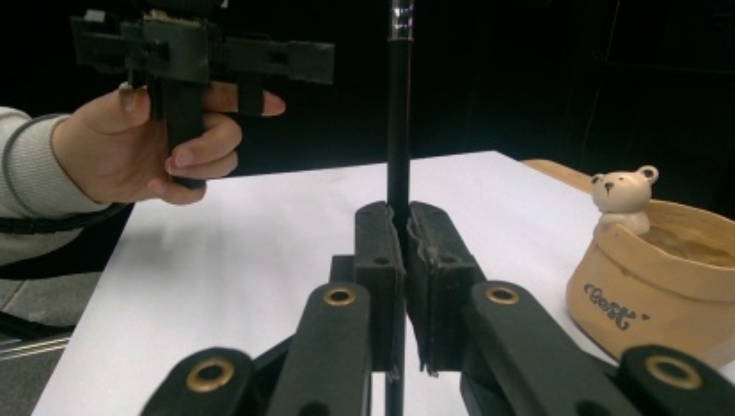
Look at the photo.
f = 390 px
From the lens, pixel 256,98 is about 0.27 m away.
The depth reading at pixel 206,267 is 0.30 m.
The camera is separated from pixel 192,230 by 0.36 m.
